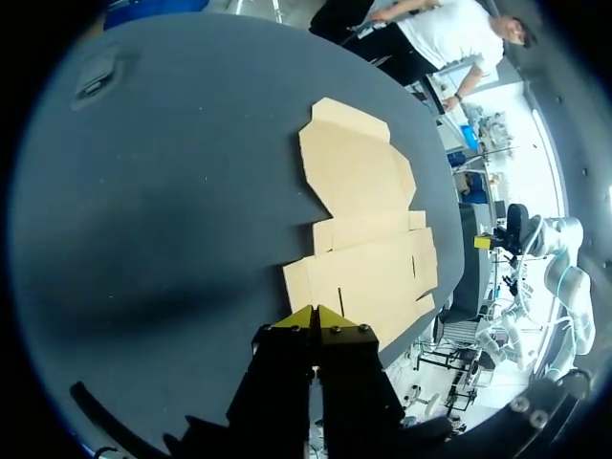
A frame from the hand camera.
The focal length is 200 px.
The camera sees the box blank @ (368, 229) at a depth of 28.2 centimeters.
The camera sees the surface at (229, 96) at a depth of 17.6 centimeters.
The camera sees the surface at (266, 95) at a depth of 20.5 centimeters.
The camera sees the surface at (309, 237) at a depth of 22.4 centimeters.
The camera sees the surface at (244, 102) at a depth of 18.8 centimeters.
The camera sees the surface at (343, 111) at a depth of 26.9 centimeters.
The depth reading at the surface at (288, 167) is 21.6 centimeters.
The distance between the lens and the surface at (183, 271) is 14.6 centimeters.
